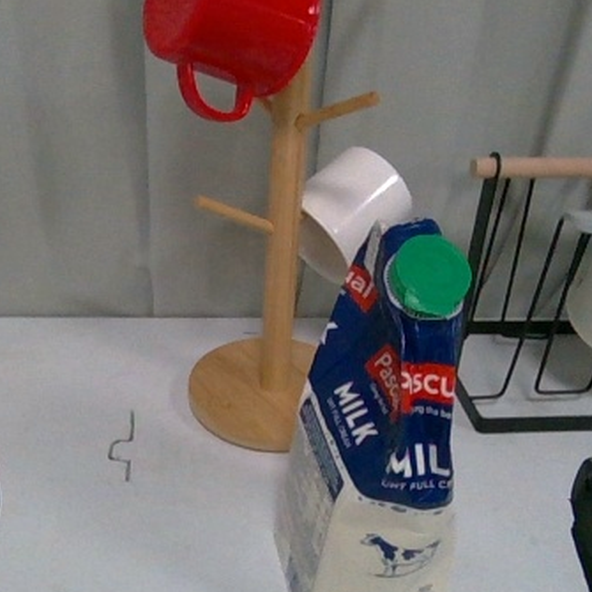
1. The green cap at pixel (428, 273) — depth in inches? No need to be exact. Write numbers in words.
Ten inches
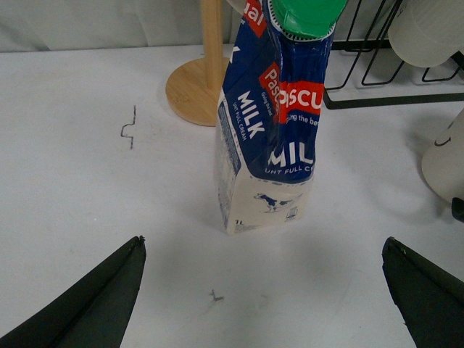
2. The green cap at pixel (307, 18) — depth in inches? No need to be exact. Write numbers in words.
Four inches
